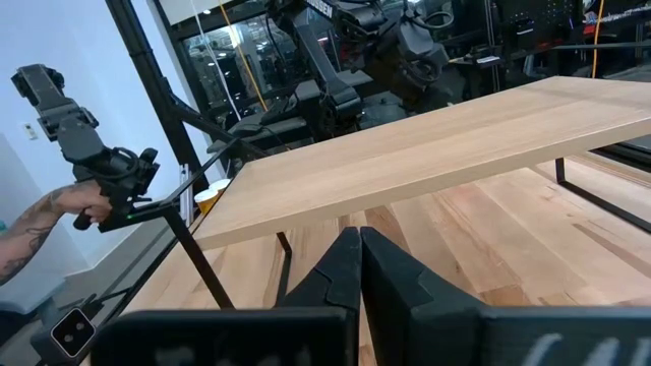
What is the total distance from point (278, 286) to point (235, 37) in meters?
3.539

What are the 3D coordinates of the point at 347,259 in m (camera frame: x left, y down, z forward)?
(-0.003, 0.018, 0.079)

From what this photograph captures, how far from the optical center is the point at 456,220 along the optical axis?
1.463 ft

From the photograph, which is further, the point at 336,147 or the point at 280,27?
the point at 280,27

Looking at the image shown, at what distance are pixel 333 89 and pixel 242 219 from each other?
0.504 m

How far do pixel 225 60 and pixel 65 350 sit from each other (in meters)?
3.550

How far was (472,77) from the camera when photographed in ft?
8.120

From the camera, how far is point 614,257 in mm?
309

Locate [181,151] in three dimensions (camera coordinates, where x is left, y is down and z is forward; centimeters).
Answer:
(34.4, -7.3, 74.3)

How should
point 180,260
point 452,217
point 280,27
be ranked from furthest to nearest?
1. point 280,27
2. point 180,260
3. point 452,217

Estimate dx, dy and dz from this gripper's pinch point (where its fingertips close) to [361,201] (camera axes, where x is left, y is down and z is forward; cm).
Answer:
(-1.0, -0.6, 12.8)

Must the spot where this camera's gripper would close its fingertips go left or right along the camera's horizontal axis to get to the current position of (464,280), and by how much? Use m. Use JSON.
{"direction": "right", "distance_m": 0.122}

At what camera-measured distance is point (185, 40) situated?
134.35 inches

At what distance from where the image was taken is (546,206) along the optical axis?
1.370ft

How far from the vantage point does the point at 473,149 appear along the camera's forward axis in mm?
260

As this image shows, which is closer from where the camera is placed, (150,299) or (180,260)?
(150,299)

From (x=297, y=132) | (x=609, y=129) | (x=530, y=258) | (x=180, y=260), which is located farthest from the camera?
(x=297, y=132)

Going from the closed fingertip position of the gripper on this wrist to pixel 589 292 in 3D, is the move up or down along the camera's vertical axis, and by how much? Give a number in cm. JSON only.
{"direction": "down", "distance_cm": 7.4}

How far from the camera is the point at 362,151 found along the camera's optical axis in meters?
0.336

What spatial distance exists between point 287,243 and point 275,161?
0.162 m

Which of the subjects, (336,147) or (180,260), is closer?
(336,147)

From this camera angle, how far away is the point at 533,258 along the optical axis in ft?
1.106

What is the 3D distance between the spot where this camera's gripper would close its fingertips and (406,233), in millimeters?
354

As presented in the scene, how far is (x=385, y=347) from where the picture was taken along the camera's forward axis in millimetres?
75

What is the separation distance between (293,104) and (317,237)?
829 mm

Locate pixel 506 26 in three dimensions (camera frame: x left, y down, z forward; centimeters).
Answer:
(-107.9, -98.6, 205.1)

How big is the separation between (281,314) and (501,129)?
299mm
